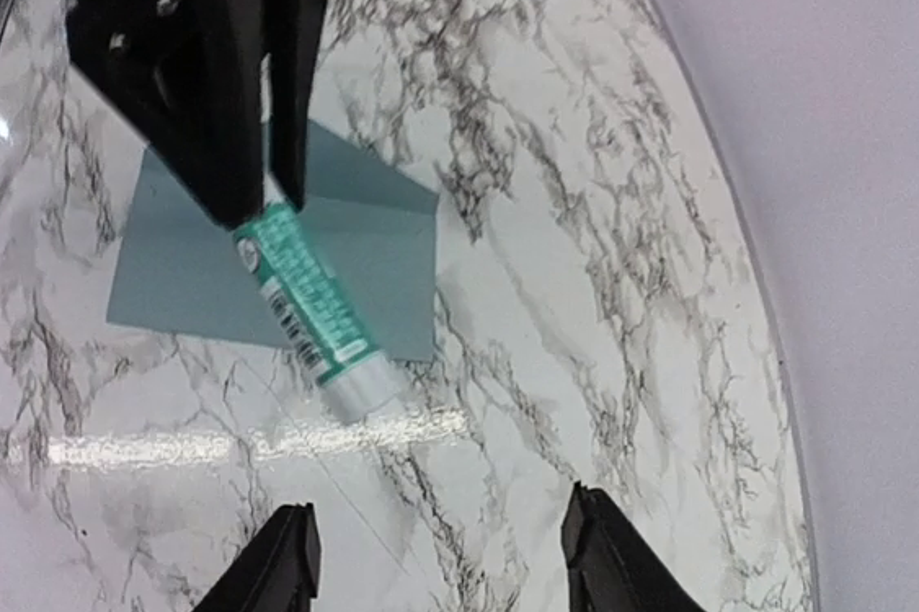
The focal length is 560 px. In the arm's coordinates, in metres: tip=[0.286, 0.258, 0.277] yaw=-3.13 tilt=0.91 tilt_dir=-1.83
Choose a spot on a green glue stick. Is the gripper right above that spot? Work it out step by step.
Green glue stick: pixel (341, 356)
Where the gripper would land: (289, 490)
Error right in the image ≈ -0.011 m, ignoring height (the point only appears right of the landing spot because of the viewpoint)
Error up in the image ≈ 0.039 m
Image right, in the arm's axes = (cos(yaw), sin(yaw)) = (cos(-3.13), sin(-3.13)) = (-1.000, -0.012)
Image up, in the arm's axes = (-sin(yaw), cos(yaw)) = (0.012, -1.000)
Move = error right * image right + error up * image up = -0.011 * (-1.000, -0.012) + 0.039 * (0.012, -1.000) = (0.011, -0.039) m
New position = tip + move = (0.286, 0.258) + (0.011, -0.039) = (0.297, 0.219) m
Length of the move = sqrt(0.011^2 + (-0.039)^2) = 0.041 m
Lined up (within 0.02 m)? 0.041 >= 0.02, so no
